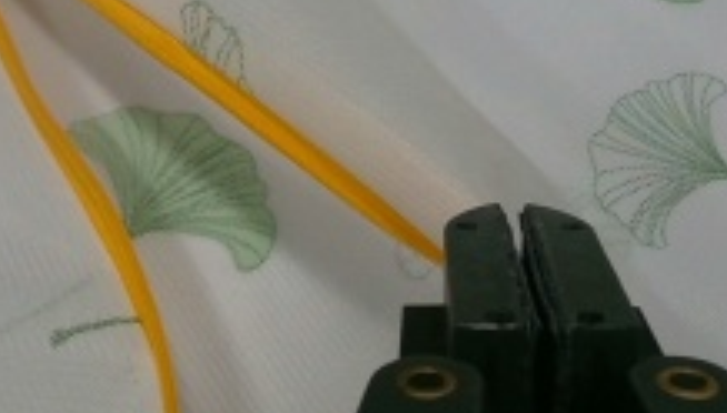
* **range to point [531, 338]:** 3.2in
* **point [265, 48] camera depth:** 7.0in
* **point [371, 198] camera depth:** 6.1in
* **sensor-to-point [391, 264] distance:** 5.7in
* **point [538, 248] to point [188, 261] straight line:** 3.1in
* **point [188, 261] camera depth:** 5.8in
